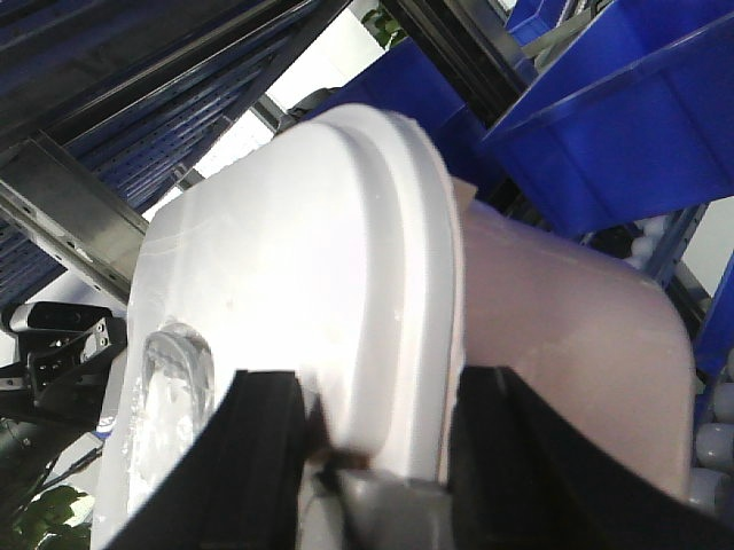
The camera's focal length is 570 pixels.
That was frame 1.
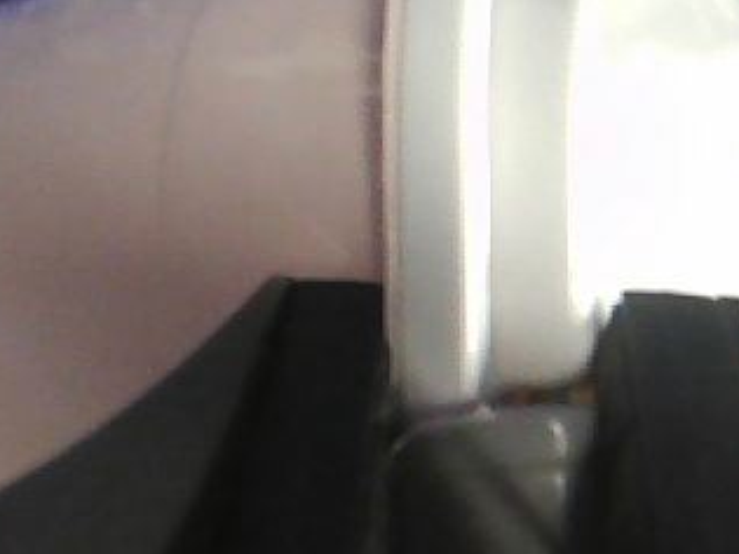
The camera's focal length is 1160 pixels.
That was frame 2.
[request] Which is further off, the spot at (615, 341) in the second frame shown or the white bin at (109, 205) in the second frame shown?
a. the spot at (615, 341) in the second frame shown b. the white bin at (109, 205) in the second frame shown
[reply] b
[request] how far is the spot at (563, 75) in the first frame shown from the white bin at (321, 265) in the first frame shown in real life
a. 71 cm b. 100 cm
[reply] a
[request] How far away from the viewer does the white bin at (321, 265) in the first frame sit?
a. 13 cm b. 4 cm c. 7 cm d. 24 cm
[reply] a
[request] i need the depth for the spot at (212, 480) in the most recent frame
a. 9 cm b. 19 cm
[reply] a
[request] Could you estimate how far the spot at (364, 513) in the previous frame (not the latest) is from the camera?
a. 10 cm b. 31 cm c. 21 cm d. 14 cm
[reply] a
